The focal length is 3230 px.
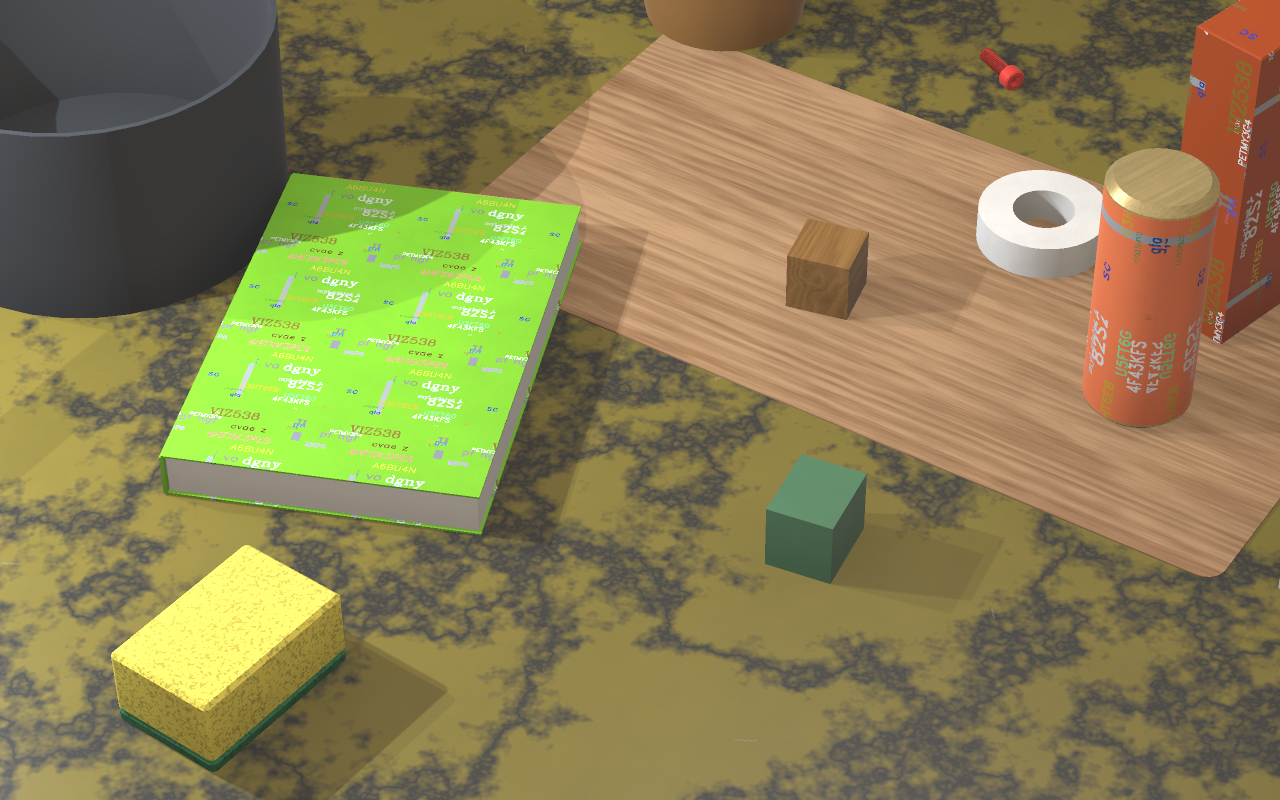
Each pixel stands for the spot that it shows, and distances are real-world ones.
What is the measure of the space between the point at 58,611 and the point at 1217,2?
77.0cm

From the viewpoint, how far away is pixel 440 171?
5.653 ft

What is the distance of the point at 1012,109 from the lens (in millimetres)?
1763

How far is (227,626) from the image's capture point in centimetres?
140.5

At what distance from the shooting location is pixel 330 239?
1.64 metres

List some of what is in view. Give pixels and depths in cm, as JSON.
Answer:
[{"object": "book", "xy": [376, 355], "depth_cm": 156.8}, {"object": "can", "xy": [1149, 286], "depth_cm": 149.9}]

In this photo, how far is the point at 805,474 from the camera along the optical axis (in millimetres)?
1487

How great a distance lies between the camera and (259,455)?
1.51 m

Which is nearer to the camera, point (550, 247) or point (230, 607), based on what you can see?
point (230, 607)

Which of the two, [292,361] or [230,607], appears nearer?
[230,607]

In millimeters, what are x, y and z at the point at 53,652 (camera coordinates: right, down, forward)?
(-263, 113, 1451)

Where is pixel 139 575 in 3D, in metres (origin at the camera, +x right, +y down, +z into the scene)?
(-0.230, 0.081, 1.489)

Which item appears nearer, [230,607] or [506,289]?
[230,607]

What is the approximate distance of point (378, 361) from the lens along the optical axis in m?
1.56

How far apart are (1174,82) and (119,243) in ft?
1.93

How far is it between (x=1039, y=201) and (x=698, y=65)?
0.740 ft

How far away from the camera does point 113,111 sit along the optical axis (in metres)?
1.76

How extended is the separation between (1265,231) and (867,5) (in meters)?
0.34
